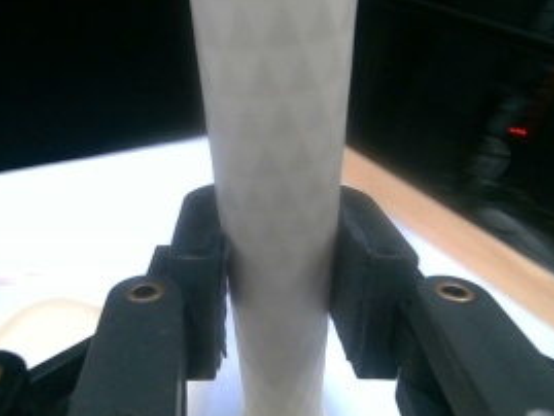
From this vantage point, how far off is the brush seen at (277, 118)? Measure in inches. 2.7 in
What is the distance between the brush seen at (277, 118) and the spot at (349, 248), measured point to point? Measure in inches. 1.2 in
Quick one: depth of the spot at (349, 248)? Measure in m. 0.086 m
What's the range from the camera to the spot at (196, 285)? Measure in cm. 7.6 cm
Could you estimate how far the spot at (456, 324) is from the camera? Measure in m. 0.065 m
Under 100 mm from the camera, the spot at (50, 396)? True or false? True
